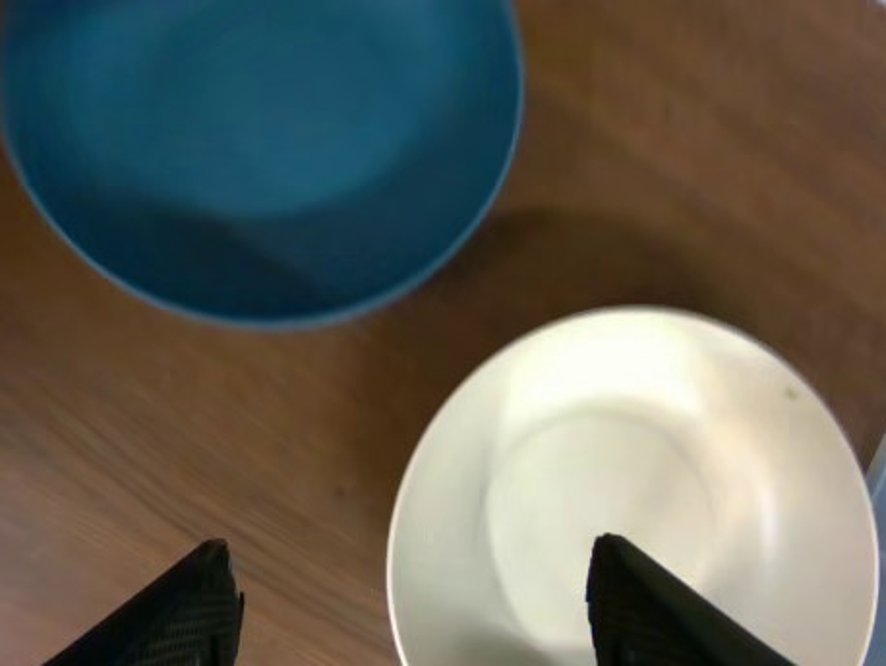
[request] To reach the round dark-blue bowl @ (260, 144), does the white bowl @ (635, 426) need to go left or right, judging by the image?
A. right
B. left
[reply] B
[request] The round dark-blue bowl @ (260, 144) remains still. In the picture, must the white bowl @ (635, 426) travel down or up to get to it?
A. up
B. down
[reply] A
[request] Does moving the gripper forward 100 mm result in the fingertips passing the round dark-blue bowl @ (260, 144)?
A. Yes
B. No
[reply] B
